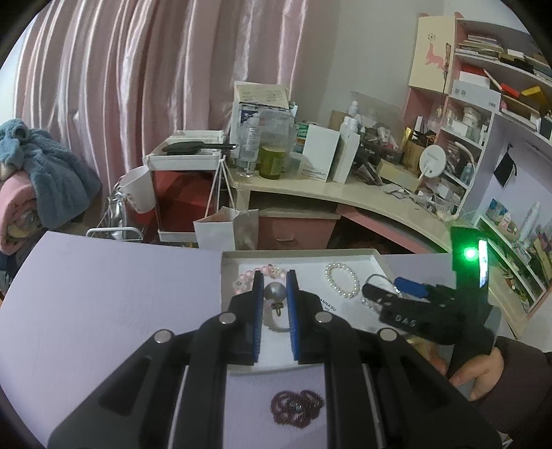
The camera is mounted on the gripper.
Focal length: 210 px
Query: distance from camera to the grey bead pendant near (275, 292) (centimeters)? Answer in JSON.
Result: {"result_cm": 11.7}
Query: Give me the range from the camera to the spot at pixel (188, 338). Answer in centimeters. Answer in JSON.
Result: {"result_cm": 6.9}
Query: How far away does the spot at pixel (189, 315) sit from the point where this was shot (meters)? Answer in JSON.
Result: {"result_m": 0.250}
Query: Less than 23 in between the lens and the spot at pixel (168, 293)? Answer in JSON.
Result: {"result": true}
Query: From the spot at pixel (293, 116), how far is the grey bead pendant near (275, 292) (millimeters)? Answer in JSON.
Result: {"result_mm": 667}
